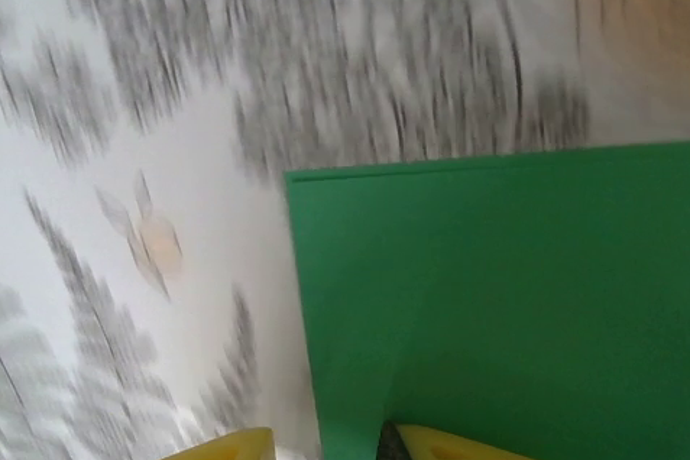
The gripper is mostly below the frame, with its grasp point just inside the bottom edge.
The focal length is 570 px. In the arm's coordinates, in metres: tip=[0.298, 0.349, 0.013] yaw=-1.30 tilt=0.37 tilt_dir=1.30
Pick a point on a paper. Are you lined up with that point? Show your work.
Paper: pixel (541, 279)
Going straight down, the gripper lands at: (338, 445)
Gap right in the picture ≈ 0.030 m
Gap up in the picture ≈ 0.032 m
Picture right, in the arm's axes = (cos(yaw), sin(yaw)) = (cos(-1.30), sin(-1.30)) = (0.267, -0.964)
Picture up, in the arm's axes = (-sin(yaw), cos(yaw)) = (0.964, 0.267)
Move = gap right × picture right + gap up × picture up = 0.030 × (0.267, -0.964) + 0.032 × (0.964, 0.267) = (0.039, -0.020) m
Goal = tip + move = (0.298, 0.349) + (0.039, -0.020) = (0.337, 0.329) m
Distance to move = √(0.039² + (-0.020)²) = 0.044 m
Lined up (within 0.02 m)? 0.044 ≥ 0.02, so no
